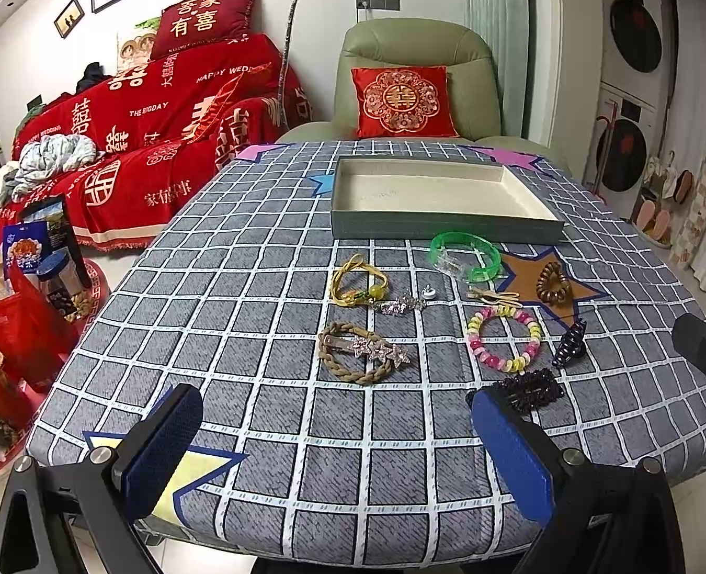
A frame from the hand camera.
- What's the range from the camera to the spot at pixel (114,266)?
A) 516 millimeters B) 808 millimeters C) 1266 millimeters
- C) 1266 millimeters
- Check: the spot at pixel (519,433) nearer than 45 millimeters to camera?
A) No B) Yes
- A) No
- I'd like to know which is nearer the camera: the spot at pixel (157,371) or the spot at pixel (203,51).
A) the spot at pixel (203,51) B) the spot at pixel (157,371)
- B) the spot at pixel (157,371)
- What distance separates the spot at pixel (412,112) from the camera?
A) 1126 millimeters B) 640 millimeters
- A) 1126 millimeters
